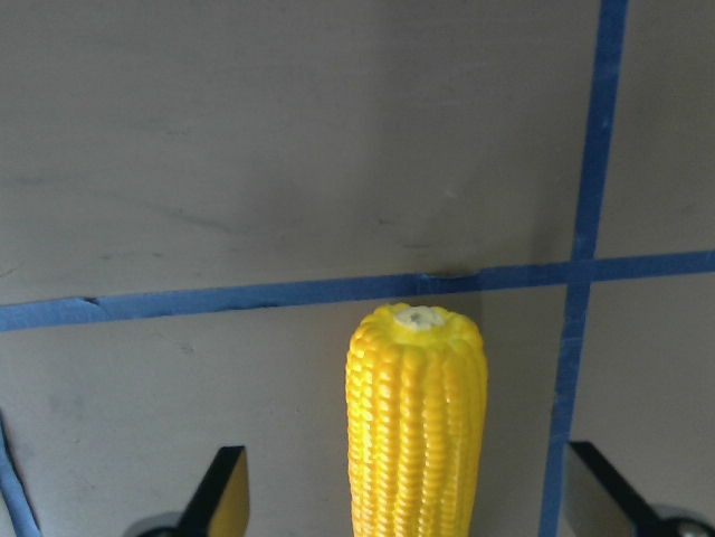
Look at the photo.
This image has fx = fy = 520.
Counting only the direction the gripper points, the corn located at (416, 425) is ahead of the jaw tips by 0.010 meters.
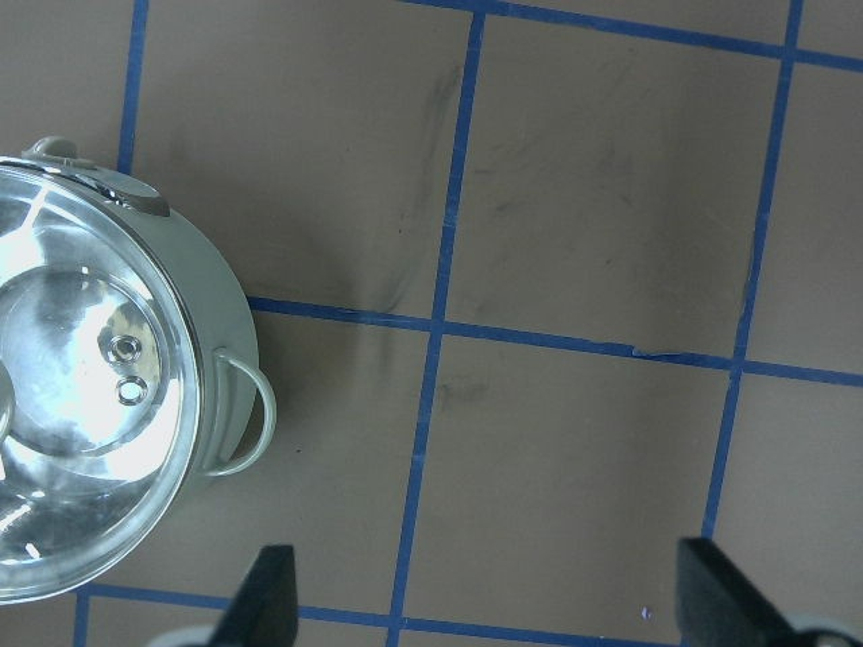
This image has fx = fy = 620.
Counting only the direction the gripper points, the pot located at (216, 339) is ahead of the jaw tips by 0.206 meters.
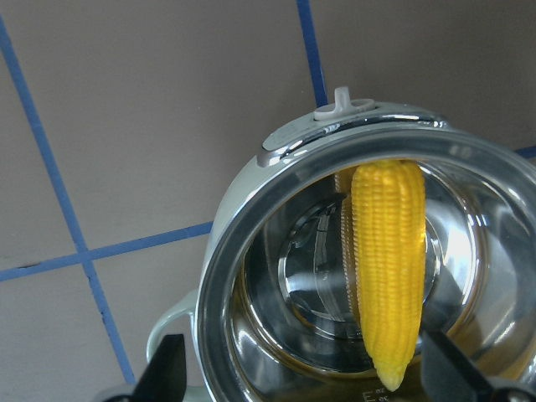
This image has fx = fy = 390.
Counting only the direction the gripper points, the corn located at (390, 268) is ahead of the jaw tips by 0.097 meters.
